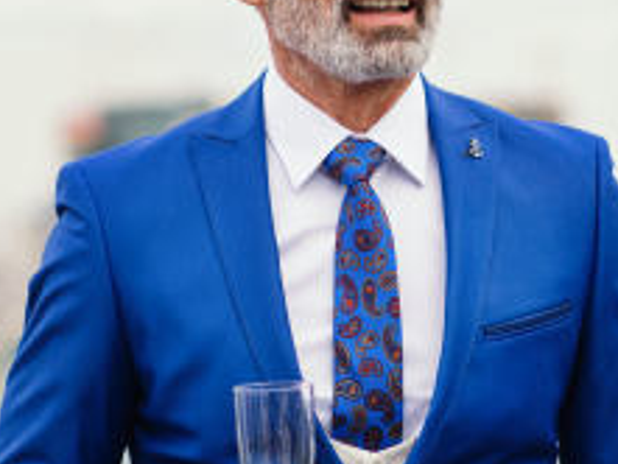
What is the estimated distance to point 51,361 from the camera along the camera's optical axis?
2.24 m

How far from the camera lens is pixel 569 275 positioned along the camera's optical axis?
89.5 inches

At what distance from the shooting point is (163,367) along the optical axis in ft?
7.30

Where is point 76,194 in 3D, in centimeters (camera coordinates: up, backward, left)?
(5, -232, 32)

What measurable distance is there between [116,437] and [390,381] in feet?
1.27

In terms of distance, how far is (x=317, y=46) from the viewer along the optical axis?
7.78 feet

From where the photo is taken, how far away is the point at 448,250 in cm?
223

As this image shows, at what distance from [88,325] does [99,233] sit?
0.13 m

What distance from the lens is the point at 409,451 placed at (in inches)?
85.8

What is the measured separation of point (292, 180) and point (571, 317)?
428 millimetres

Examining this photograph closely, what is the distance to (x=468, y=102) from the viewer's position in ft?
8.08

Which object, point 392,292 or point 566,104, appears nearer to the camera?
point 392,292

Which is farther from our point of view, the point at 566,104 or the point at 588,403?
the point at 566,104

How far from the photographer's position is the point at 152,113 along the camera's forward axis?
247 ft

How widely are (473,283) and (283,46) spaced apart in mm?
492

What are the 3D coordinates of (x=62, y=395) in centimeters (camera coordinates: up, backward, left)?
(-21, -222, 32)

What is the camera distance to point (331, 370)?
2.21 meters

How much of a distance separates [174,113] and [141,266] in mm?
69139

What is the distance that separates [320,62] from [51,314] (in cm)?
51

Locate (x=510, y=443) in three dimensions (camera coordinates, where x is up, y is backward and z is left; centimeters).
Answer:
(-27, -219, -26)
